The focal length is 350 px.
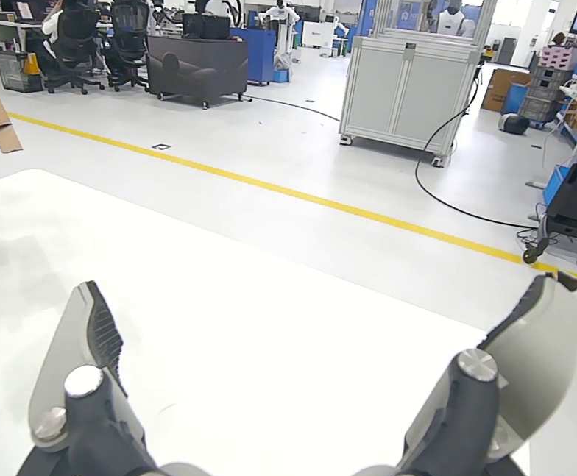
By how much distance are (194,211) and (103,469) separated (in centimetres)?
190.9

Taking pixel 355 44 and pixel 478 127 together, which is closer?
pixel 355 44

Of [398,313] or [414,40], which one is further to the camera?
[414,40]

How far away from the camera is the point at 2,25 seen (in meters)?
2.978

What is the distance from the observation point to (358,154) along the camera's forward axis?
3.060 metres

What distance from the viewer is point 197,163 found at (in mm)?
2441

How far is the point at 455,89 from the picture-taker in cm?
277.8

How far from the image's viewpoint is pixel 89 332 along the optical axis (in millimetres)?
97

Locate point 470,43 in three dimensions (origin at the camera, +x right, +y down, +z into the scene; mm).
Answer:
(1391, -1507, 2670)

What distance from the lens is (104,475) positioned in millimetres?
62

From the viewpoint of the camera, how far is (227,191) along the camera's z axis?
85.51 inches

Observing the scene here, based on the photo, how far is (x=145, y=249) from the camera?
57.6cm

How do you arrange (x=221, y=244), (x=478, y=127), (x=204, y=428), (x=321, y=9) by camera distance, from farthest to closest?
(x=321, y=9) > (x=478, y=127) > (x=221, y=244) > (x=204, y=428)

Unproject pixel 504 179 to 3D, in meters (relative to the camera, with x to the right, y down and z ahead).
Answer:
(1.884, -0.524, 3.020)

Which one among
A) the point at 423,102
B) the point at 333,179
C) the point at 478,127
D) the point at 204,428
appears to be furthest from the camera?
the point at 478,127

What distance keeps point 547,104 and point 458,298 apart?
4.848 meters

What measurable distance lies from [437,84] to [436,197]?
3.293ft

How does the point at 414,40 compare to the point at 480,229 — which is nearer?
the point at 480,229

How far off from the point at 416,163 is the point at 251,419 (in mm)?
3098

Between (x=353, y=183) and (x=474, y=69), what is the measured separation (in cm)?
136.3

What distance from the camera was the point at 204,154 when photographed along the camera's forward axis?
256.3 centimetres

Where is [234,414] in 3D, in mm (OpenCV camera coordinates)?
(-58, 182, 351)

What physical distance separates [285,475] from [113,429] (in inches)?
11.59
